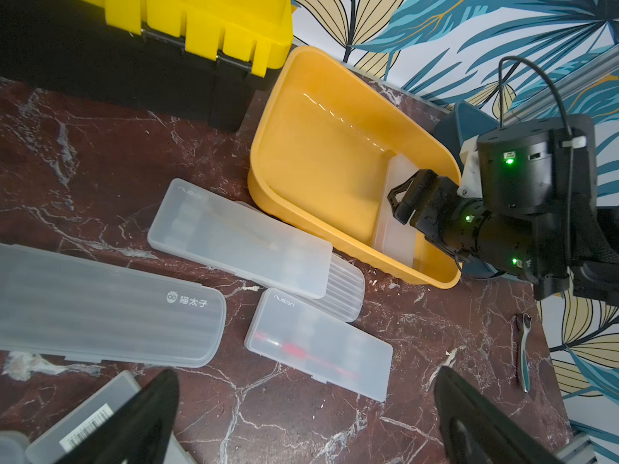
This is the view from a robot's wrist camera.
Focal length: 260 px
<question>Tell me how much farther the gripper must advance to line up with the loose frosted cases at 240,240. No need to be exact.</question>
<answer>18 centimeters</answer>
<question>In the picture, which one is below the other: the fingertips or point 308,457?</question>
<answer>point 308,457</answer>
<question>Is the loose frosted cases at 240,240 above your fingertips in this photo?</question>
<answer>yes</answer>
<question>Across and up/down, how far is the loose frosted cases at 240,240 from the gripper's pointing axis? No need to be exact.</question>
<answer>left: 7 centimeters, down: 5 centimeters</answer>
